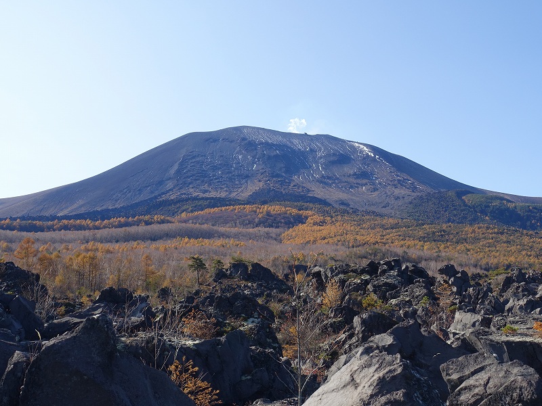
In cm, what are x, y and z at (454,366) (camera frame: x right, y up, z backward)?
(310, -277, -744)

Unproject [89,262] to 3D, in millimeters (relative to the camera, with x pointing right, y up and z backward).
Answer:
(-24622, -8116, -59531)

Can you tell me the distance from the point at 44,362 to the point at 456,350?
33.5 ft

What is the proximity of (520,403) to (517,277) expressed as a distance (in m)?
38.8

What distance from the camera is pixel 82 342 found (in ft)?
18.5

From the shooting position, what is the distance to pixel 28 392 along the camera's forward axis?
530 cm

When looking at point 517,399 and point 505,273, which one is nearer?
point 517,399

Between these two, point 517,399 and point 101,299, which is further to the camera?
point 101,299

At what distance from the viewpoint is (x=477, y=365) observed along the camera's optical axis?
720 centimetres

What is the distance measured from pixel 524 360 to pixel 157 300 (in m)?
31.5

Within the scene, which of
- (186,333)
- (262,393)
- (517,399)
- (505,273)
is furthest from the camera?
(505,273)

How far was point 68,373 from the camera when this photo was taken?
5363 mm

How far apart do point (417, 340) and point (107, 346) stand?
874 cm

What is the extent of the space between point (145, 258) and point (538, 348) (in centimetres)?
6855

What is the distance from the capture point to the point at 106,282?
196 feet

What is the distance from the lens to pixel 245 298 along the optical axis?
2598 cm

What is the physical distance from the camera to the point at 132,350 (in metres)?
9.27

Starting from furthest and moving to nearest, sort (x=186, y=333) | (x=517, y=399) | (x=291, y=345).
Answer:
(x=291, y=345) > (x=186, y=333) > (x=517, y=399)

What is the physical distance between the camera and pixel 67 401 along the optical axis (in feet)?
17.3

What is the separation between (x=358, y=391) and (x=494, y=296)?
27641mm

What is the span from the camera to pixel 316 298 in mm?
38438

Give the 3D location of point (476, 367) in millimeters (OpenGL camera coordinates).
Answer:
(3337, -2666, -7137)

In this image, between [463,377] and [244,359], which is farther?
[244,359]
